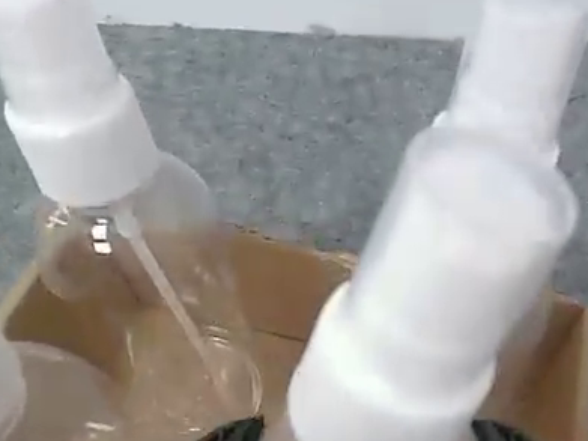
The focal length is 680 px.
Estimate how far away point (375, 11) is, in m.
0.37
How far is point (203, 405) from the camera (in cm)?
23.7
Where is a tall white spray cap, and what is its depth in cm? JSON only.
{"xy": [72, 112], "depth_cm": 13.7}
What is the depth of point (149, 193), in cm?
15.8
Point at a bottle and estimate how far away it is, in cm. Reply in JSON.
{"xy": [133, 235], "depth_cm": 16.4}
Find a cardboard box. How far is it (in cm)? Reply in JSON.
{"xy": [286, 280], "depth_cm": 24.2}
